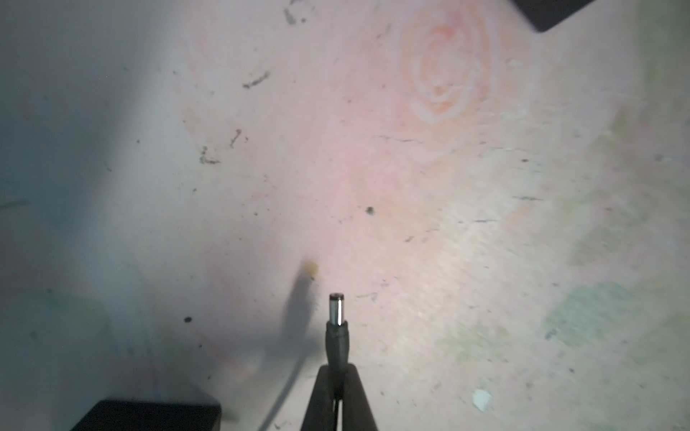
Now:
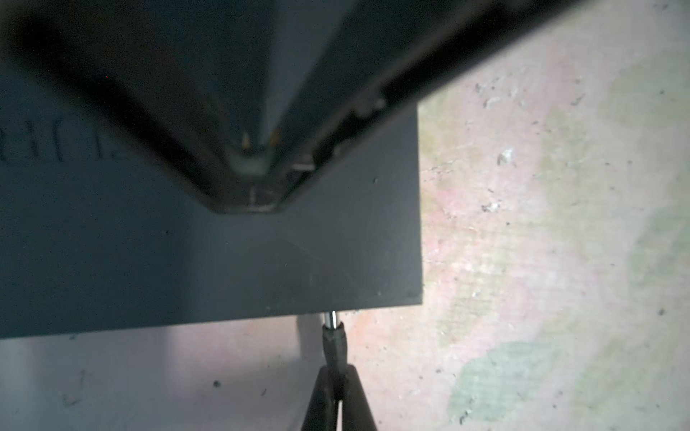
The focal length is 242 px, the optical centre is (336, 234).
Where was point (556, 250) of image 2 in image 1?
[684, 221]
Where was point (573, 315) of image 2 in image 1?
[665, 282]
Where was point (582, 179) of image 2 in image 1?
out of view
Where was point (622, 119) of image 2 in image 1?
out of view
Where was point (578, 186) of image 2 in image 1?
out of view
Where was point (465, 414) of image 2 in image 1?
[552, 332]
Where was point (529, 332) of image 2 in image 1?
[630, 282]
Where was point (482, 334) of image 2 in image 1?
[598, 267]
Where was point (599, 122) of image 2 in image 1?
out of view
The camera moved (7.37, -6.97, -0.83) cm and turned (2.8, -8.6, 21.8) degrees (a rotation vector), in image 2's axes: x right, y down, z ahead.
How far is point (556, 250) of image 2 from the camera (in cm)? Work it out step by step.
In image 1: (684, 221)
Lens distortion: small
With the camera's turn undone = (684, 221) rotated by (-2.8, 8.6, -21.8) degrees = (779, 61)
Disparity in x = 779 − 556 = 223 px
Pixels from centre = 779 − 336 = 443 px
Depth = (focal length × move right − pixels from centre × move ahead) / disparity = (242 × 7.37 − 443 × (-0.83)) / 223 = (1783.54 − (-367.69)) / 223 = 2151.23 / 223 = 9.6 cm
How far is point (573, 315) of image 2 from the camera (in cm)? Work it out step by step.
In image 1: (665, 282)
Lens distortion: small
With the camera's turn undone = (665, 282) rotated by (-2.8, 8.6, -21.8) degrees = (790, 140)
Disparity in x = 790 − 573 = 217 px
Pixels from centre = 790 − 336 = 454 px
Depth = (focal length × move right − pixels from centre × move ahead) / disparity = (242 × 7.37 − 454 × (-0.83)) / 217 = (1783.54 − (-376.82)) / 217 = 2160.36 / 217 = 10.0 cm
